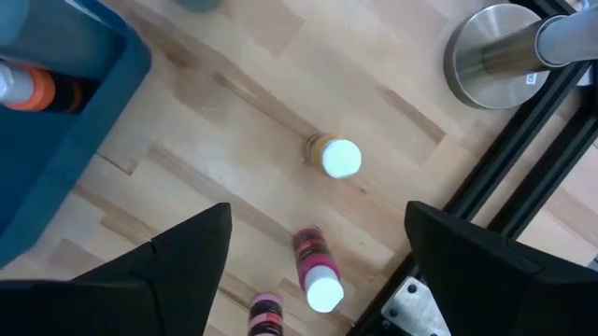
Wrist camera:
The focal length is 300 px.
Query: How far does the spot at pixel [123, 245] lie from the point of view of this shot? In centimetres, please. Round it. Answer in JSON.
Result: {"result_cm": 30}
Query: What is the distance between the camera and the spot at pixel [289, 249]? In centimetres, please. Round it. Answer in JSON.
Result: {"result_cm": 32}
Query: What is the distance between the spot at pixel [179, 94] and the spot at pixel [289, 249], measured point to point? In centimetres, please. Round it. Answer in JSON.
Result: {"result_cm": 19}
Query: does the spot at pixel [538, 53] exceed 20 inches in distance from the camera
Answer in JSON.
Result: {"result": false}
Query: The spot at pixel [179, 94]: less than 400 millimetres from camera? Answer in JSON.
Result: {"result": true}
